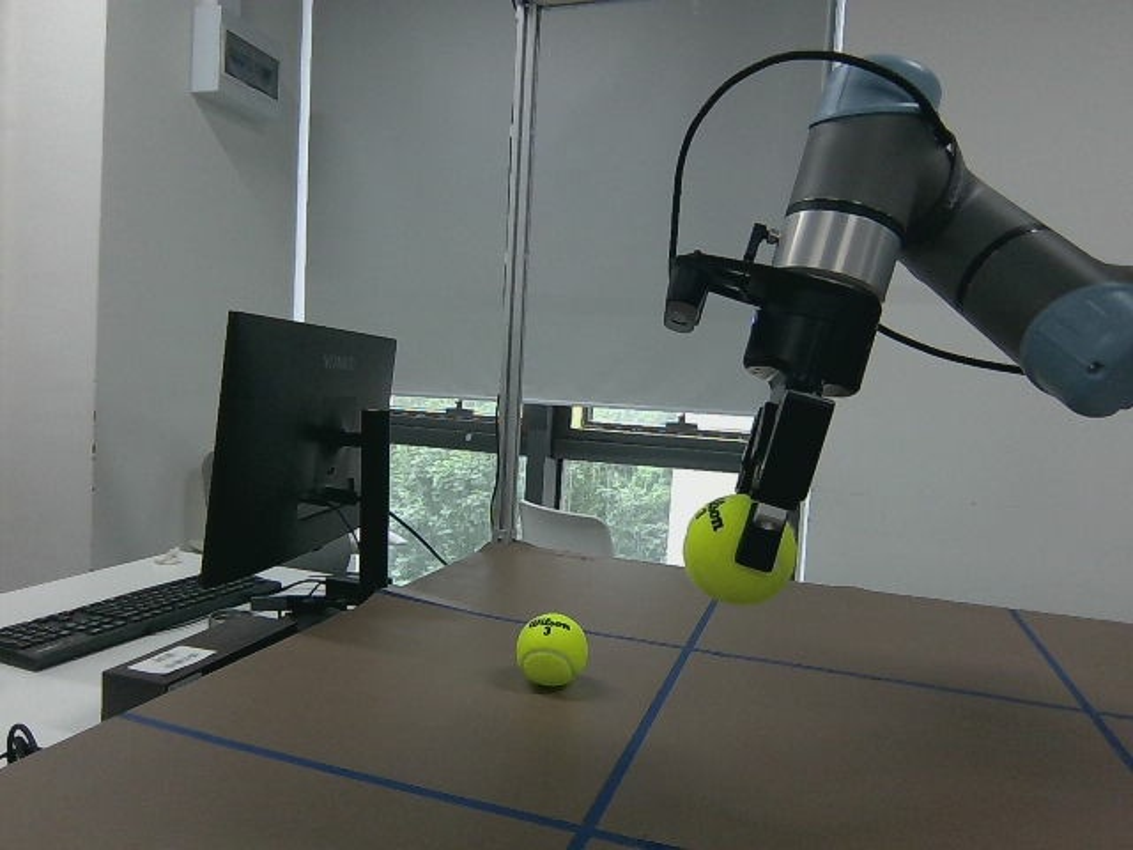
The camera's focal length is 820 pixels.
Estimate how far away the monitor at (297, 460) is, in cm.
109.7
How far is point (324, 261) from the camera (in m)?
2.81
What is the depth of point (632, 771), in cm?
62.8
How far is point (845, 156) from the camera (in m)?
0.51
